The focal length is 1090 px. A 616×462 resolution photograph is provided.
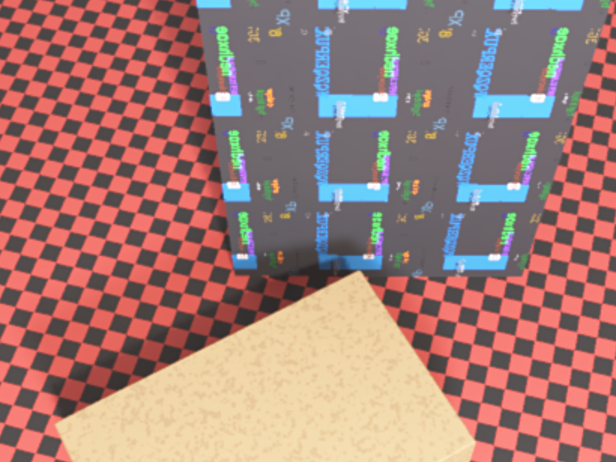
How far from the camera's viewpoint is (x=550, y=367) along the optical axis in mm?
702

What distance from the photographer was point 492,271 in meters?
0.730

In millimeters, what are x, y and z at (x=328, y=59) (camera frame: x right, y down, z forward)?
(10, -86, 549)

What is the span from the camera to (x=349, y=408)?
610 mm

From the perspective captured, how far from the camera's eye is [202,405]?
61.2 centimetres

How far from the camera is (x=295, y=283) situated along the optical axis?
2.416 feet

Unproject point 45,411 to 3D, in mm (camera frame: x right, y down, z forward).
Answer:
(-166, 114, 690)

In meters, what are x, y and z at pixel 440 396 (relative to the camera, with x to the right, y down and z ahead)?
(0.075, 0.094, 0.613)

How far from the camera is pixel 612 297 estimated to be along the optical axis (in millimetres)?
728

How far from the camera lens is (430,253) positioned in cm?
71.1

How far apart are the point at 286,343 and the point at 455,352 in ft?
0.440

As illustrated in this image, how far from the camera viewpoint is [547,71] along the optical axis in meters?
0.555

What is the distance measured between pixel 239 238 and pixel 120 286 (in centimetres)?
9.7

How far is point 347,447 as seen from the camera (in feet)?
1.963
